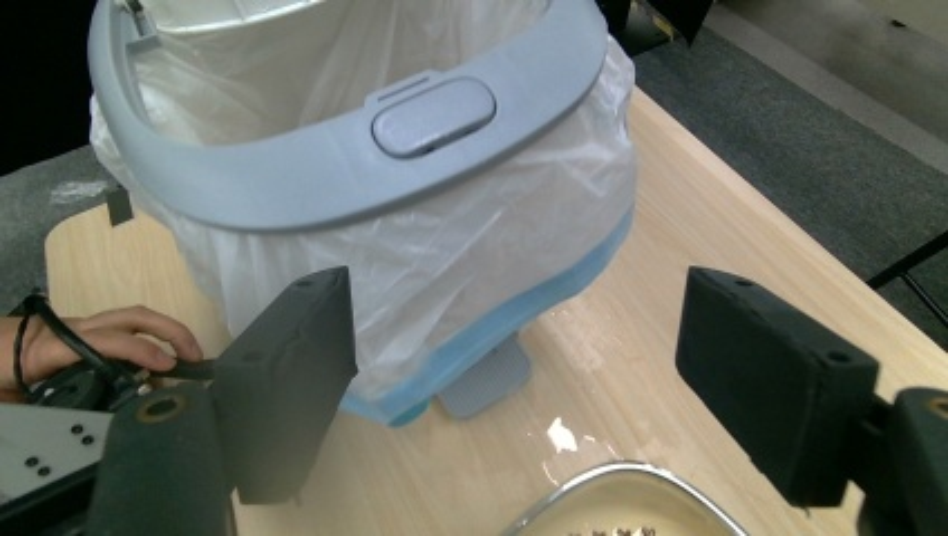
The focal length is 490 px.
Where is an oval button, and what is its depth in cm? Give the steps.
Pixel: (448, 110)
Edges: (380, 144), (488, 90)
Size in pixels = √((488 - 380)² + (144 - 90)²) = 121 px
Physical size ≈ 4.0 cm
Distance from the camera = focal length × physical size / size in pixels = 490 × 4.0 / 121 = 16.2 cm
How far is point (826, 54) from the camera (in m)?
1.485
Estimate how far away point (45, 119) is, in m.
1.163
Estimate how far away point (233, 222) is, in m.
0.144
